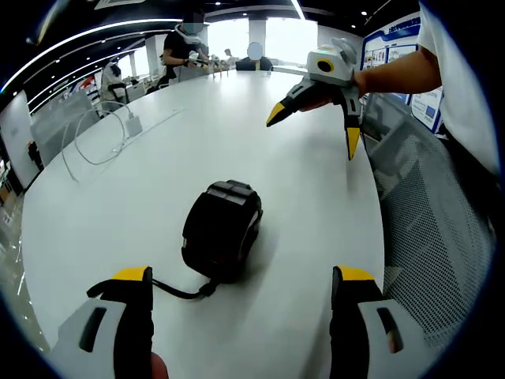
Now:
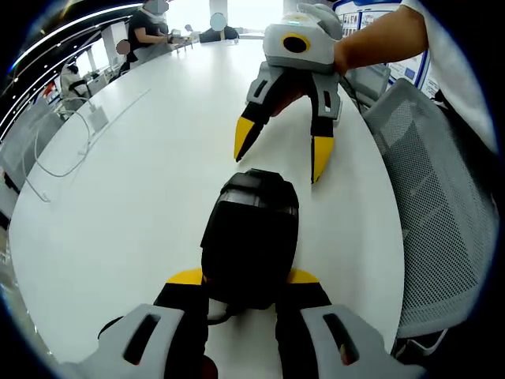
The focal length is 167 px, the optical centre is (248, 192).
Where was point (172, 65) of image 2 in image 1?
[209, 87]
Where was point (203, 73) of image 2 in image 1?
[233, 101]
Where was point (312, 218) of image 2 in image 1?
[294, 233]
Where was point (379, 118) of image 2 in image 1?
[384, 152]
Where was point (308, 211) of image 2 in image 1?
[293, 227]
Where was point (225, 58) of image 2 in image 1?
[258, 87]
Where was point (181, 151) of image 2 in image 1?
[201, 165]
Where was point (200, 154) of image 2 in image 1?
[216, 170]
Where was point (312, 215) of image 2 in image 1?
[295, 231]
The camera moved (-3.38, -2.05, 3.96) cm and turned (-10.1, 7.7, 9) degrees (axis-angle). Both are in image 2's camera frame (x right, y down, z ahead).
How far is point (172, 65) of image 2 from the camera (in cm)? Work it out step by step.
In image 1: (209, 87)
Lens distortion: too large to triangulate
Depth by eye ≈ 56.3 cm
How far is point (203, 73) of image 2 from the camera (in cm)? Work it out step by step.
In image 1: (233, 101)
Lens distortion: too large to triangulate
Depth by eye ≈ 42.2 cm
